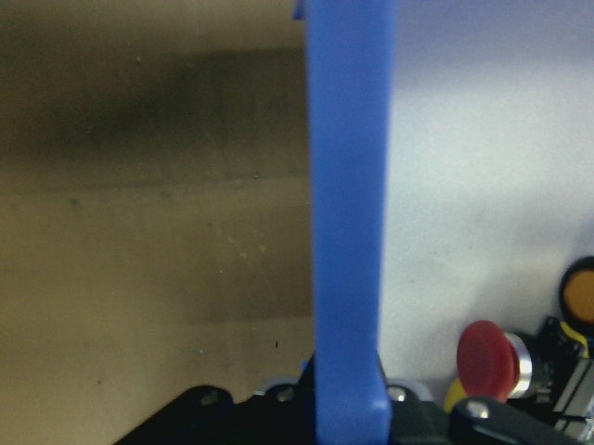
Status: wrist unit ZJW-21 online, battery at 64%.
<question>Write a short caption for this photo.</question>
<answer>Long blue object above a black gripper</answer>
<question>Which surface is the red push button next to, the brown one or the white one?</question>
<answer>The white one</answer>
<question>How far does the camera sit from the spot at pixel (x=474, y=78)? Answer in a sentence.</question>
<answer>The picture puts the spot at pixel (x=474, y=78) at a depth of 0.261 m.</answer>
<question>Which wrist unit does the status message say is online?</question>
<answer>ZJW-21</answer>
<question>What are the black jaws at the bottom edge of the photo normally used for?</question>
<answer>Gripping and holding objects</answer>
